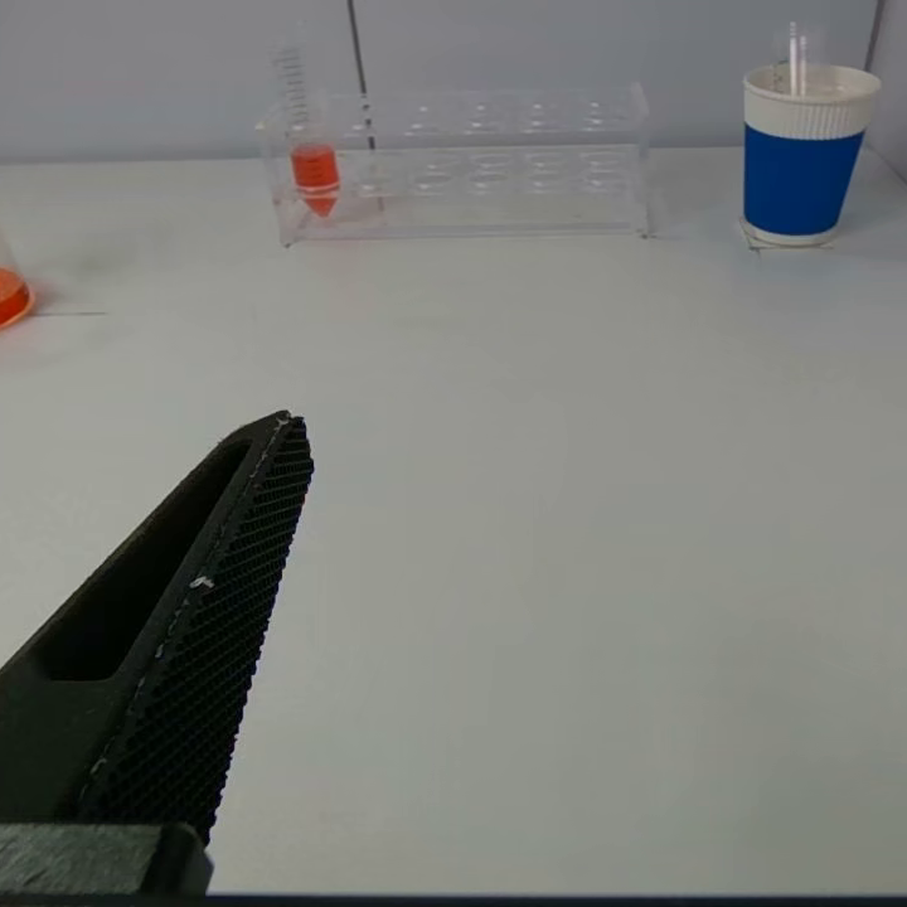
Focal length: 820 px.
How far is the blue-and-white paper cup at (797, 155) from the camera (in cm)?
46.1
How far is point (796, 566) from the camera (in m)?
0.298
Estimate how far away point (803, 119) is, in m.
0.451
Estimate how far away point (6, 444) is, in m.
0.366
